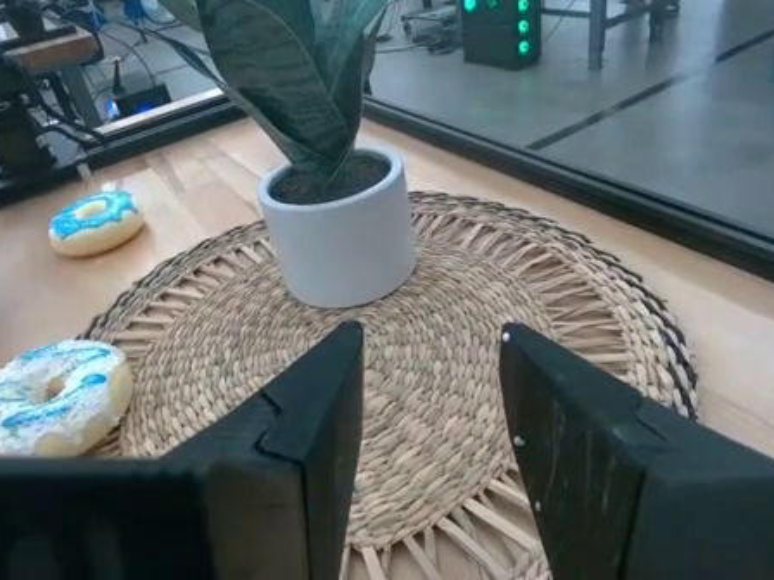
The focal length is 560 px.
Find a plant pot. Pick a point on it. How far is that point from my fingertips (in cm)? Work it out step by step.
Where the fingertips would meet: at (432, 360), depth ~ 10.9 cm
Plant pot: at (342, 240), depth ~ 34.0 cm
Forward = object depth - fingertip depth = 34.0 - 10.9 = 23.1 cm
Right of the fingertips ~ -3.2 cm
Down from the fingertips ~ -3.4 cm
Straight-line distance = sqrt(forward**2 + right**2 + down**2) = sqrt(23.1**2 + (-3.2)**2 + (-3.4)**2) = 23.6 cm
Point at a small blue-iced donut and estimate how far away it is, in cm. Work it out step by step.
Pixel: (97, 223)
Edge pixels: (52, 245), (135, 203)
Size in the image = sqrt((135 - 52)**2 + (245 - 203)**2) = 93 px
Actual size ~ 7.9 cm
Depth = focal length * actual size / size in the image = 560 * 7.9 / 93 = 47.6 cm
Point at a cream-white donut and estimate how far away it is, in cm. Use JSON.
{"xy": [47, 408], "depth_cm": 29.0}
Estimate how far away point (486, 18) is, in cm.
290.5
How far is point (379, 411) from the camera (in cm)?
29.0
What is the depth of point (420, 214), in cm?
45.3
